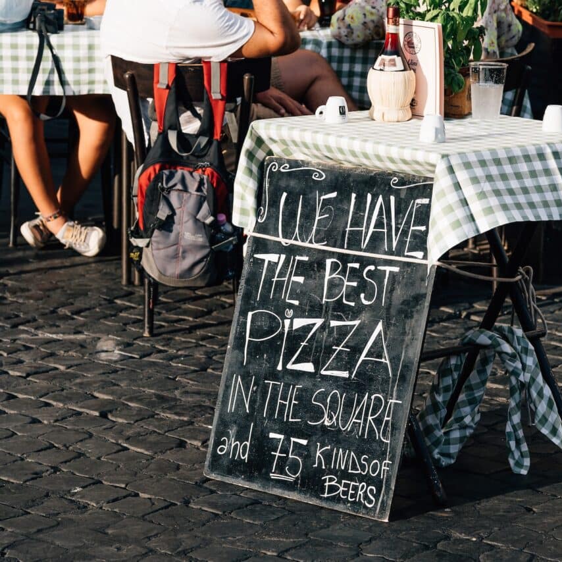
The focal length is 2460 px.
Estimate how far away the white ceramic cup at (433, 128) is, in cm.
742.2
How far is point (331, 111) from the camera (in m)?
8.051
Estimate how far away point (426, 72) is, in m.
8.260
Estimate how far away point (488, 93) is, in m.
8.407
